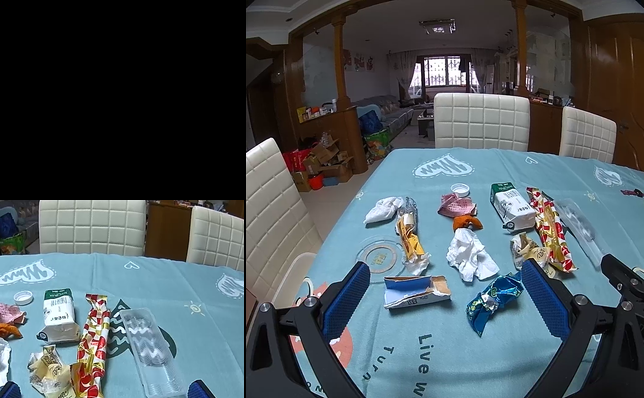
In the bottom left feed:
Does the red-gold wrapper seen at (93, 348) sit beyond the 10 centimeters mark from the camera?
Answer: yes
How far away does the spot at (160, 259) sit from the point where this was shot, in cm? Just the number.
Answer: 64.5
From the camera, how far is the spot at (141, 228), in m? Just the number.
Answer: 0.706
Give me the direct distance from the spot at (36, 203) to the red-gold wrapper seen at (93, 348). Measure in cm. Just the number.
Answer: 550.5
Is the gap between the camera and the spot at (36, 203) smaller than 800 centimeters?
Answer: yes
